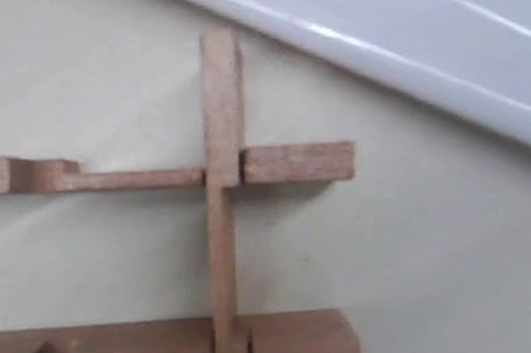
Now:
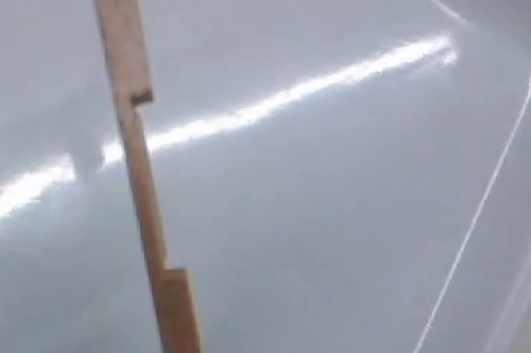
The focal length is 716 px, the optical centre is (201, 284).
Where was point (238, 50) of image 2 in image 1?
out of view
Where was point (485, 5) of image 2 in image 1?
out of view
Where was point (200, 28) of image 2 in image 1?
out of view
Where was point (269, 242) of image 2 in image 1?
out of view
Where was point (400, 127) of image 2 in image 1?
out of view
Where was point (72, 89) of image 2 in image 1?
out of view
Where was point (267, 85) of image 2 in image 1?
out of view
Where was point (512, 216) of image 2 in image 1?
out of view
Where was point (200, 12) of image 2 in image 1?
out of view
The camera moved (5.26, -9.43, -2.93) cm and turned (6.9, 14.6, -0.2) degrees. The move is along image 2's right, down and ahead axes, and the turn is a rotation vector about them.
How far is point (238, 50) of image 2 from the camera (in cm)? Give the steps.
Same point in image 1: out of view, so can't triangulate
Estimated depth ~ 18.4 cm
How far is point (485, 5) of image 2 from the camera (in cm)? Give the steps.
Same point in image 1: out of view, so can't triangulate
Estimated depth ~ 19.7 cm
